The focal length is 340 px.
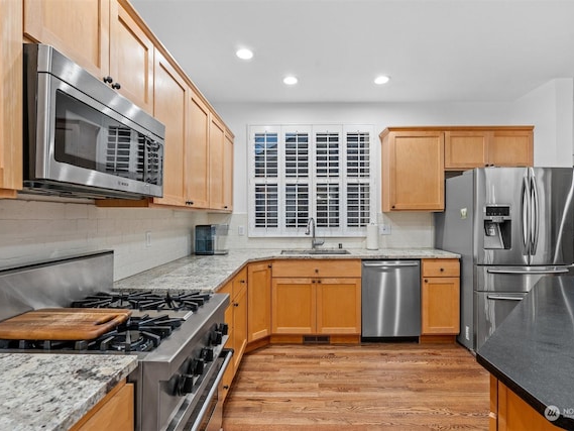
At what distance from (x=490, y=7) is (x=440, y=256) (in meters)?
2.11

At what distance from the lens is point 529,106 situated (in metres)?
3.74

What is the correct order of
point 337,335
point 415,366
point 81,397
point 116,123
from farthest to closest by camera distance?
point 337,335, point 415,366, point 116,123, point 81,397

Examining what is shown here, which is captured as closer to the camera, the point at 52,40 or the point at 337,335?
the point at 52,40

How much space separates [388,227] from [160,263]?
2.58 meters

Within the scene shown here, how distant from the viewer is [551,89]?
3.40m

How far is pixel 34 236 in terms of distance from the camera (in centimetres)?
144

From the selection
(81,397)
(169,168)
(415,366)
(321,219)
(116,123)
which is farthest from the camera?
(321,219)

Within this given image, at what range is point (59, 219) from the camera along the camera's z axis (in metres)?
1.58

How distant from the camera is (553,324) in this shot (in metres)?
1.14

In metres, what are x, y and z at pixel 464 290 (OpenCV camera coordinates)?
(1.74, 0.73, 3.27)

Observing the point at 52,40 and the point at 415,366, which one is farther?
the point at 415,366

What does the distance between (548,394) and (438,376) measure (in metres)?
2.31

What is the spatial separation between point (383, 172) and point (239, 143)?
1.74m

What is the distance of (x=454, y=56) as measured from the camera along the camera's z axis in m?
2.89

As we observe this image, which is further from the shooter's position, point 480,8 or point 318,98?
point 318,98

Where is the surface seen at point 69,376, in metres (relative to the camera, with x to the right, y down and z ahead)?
(-0.52, 0.39, 0.83)

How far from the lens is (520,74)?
3.24 meters

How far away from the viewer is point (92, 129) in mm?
1158

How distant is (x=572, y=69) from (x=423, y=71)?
4.61ft

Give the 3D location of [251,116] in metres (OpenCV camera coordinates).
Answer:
(-0.42, -1.19, 4.10)

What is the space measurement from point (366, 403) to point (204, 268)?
147cm

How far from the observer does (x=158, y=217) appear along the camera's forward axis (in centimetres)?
276
